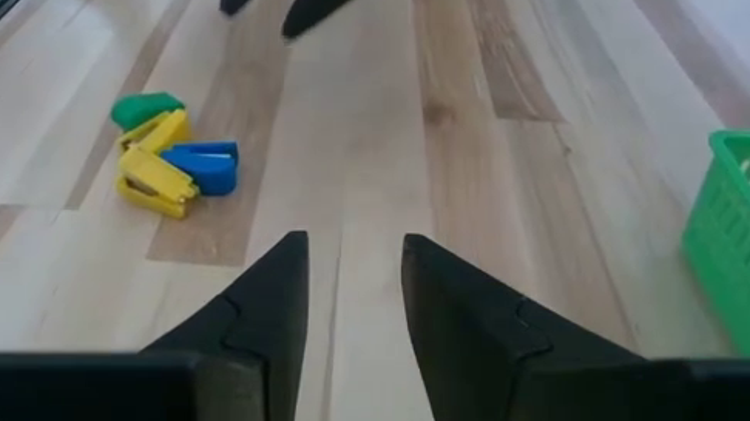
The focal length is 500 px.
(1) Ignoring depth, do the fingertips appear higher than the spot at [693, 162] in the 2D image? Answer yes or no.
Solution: No.
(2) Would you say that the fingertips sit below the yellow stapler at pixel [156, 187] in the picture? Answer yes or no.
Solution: Yes.
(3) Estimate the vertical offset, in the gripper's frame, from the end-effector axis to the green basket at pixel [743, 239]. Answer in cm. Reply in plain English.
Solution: The gripper's vertical error to the green basket at pixel [743, 239], expressed in its own frame, is 3.5 cm down.
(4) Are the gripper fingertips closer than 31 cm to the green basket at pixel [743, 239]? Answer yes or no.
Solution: Yes
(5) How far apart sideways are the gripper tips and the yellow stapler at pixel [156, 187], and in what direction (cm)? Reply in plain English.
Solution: To line the gripper up with the yellow stapler at pixel [156, 187], it needs to move 8.4 cm left.
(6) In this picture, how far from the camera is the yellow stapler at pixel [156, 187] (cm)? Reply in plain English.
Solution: Looking through the camera, the yellow stapler at pixel [156, 187] is about 24.2 cm away.
